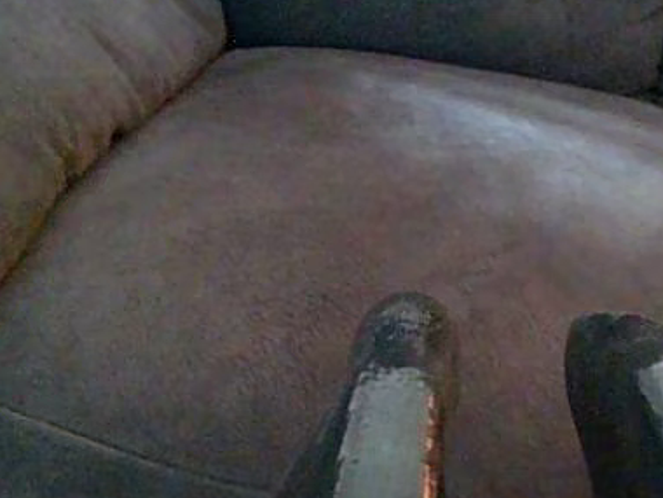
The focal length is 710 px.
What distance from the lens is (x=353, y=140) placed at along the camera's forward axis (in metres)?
0.438

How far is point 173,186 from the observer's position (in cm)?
38.5

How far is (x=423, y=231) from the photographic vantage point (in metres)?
0.360

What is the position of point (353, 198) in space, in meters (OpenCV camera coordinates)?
(0.013, -0.027, 0.379)

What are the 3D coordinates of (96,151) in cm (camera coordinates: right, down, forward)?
(-12.5, -5.2, 40.1)

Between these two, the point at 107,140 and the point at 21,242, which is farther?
the point at 107,140

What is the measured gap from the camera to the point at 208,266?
33.4 cm

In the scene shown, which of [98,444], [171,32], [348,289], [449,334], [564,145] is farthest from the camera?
[171,32]

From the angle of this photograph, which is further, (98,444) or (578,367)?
(98,444)

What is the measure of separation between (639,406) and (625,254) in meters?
0.325

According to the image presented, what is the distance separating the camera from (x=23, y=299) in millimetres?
314

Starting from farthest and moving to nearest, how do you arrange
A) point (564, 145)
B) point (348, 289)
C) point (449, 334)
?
point (564, 145), point (348, 289), point (449, 334)

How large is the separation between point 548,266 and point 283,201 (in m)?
0.142

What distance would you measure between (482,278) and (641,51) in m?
0.490

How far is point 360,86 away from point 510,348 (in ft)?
0.924

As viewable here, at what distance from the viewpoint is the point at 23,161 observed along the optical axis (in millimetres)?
330

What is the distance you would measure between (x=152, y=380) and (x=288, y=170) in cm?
15.1

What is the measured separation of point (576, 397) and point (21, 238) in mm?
291

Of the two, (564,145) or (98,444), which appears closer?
(98,444)

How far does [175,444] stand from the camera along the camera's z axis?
288mm

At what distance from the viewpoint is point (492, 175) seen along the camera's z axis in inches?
16.20

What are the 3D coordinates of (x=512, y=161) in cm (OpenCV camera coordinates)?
(11.3, -5.4, 43.0)

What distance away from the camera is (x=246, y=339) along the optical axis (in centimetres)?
30.8
